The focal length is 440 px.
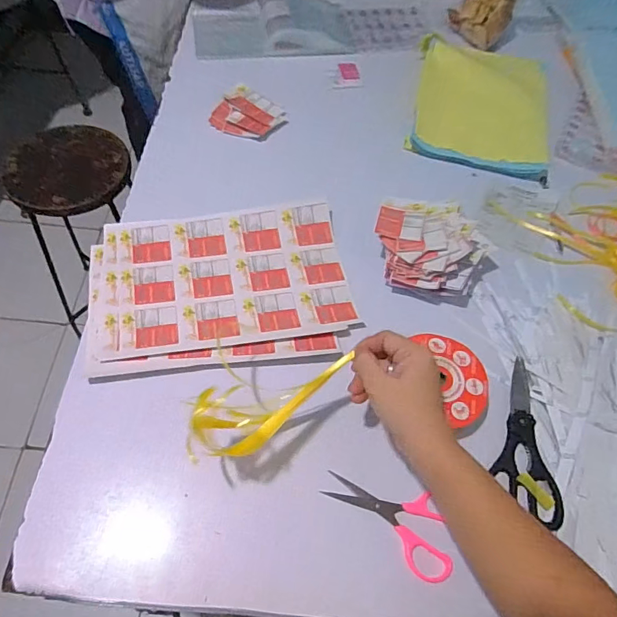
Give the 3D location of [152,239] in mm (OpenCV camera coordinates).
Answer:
(-216, -92, 602)

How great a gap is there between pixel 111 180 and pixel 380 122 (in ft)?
2.028

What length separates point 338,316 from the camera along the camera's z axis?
55.9 cm

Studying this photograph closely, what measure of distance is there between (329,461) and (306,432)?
40 mm

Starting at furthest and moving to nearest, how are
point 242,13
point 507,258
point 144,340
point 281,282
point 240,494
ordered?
point 242,13
point 507,258
point 281,282
point 144,340
point 240,494

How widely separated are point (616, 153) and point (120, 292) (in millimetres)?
776

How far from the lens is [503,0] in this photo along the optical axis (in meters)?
0.897

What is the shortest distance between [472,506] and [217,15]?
3.148ft

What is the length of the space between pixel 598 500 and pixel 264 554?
344 mm

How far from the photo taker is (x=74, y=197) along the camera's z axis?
98.0 cm

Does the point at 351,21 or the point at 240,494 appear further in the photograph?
the point at 351,21

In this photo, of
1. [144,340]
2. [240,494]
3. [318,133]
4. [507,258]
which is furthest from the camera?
[318,133]

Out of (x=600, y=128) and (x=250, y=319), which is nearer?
(x=250, y=319)

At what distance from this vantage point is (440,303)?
59.2 centimetres

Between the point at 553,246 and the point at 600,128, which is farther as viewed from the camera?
the point at 600,128

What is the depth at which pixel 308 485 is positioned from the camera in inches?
17.44

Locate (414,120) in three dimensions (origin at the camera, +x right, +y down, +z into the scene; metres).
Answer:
(0.172, -0.307, 0.780)

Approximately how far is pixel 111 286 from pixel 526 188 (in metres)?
0.630

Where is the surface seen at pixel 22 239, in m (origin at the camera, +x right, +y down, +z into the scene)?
(-1.008, -0.237, 1.508)

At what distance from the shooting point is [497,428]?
1.636ft

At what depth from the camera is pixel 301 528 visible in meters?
0.419

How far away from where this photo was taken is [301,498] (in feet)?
1.429

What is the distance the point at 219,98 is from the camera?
0.772 m
